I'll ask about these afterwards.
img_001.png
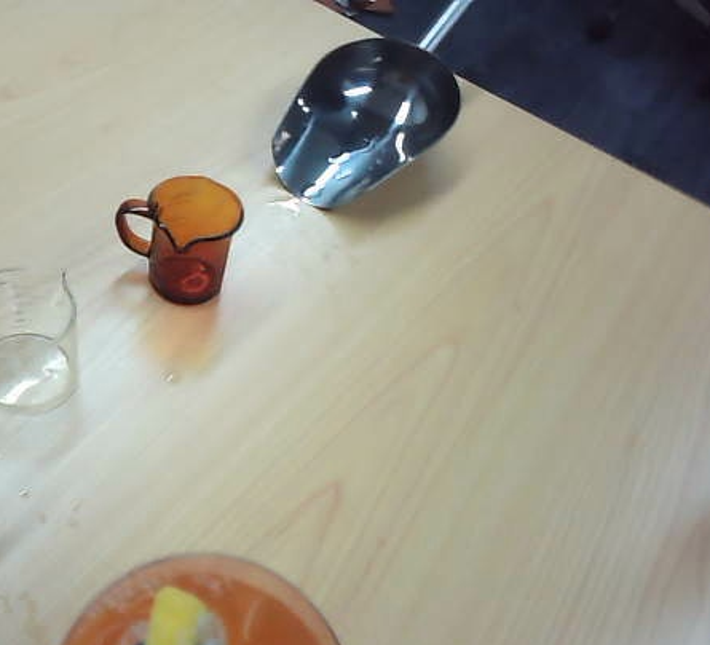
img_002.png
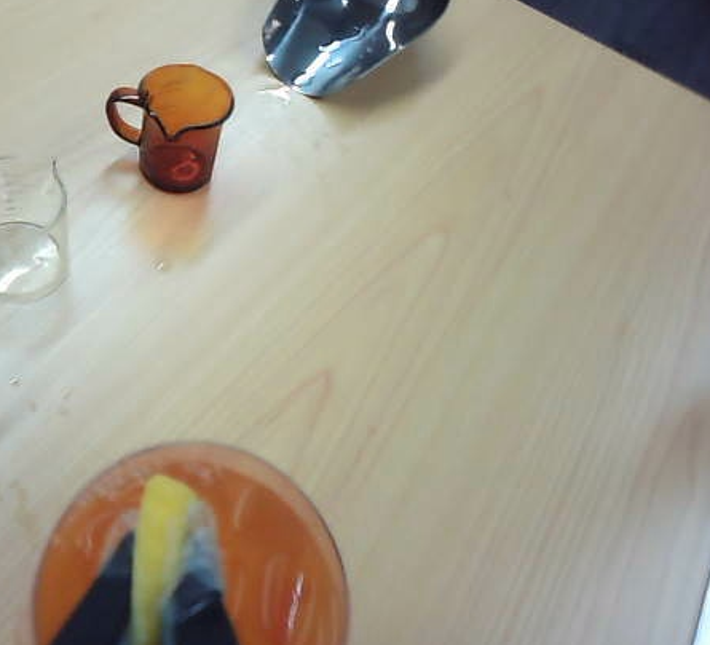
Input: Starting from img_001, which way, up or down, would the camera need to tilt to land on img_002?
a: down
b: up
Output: a
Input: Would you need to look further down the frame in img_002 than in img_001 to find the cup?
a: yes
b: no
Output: b
